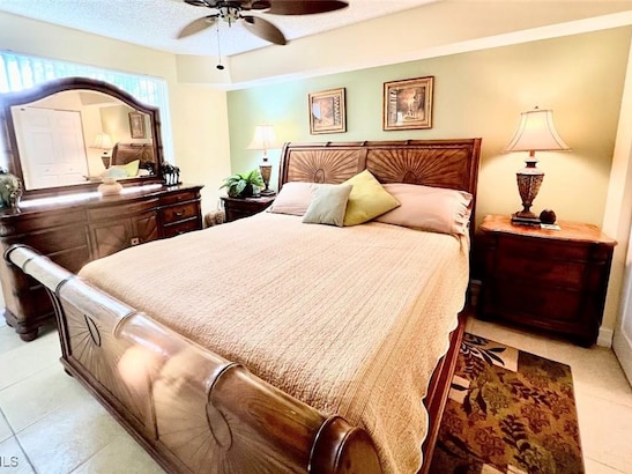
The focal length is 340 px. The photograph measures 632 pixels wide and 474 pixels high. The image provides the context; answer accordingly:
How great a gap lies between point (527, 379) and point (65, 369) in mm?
2869

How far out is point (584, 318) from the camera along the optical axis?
238 cm

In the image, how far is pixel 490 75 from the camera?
109 inches

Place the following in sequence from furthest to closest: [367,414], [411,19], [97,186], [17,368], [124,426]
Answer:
[97,186], [411,19], [17,368], [124,426], [367,414]

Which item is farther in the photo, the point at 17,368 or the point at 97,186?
the point at 97,186

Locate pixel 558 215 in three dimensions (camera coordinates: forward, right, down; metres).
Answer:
(2.69, 1.89, -0.17)

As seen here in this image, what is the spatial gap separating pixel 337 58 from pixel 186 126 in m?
2.02

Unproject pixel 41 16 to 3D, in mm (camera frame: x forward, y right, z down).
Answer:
(2703, -2205, -1765)

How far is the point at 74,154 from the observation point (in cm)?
307

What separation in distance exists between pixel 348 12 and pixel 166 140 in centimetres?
245

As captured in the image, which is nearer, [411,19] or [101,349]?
[101,349]

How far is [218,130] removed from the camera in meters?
4.43

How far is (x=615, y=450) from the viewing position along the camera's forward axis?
1620 mm

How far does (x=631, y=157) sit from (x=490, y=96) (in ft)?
3.43

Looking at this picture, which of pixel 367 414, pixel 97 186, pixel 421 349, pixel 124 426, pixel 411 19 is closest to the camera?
pixel 367 414

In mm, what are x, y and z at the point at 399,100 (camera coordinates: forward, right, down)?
(3196, 773, -1277)

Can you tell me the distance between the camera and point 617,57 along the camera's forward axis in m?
2.33

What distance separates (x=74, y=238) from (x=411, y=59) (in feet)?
10.7

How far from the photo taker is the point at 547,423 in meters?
1.78

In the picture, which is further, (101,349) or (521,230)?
(521,230)

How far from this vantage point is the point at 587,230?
2.43m

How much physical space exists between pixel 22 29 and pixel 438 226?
360cm

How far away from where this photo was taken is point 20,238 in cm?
244
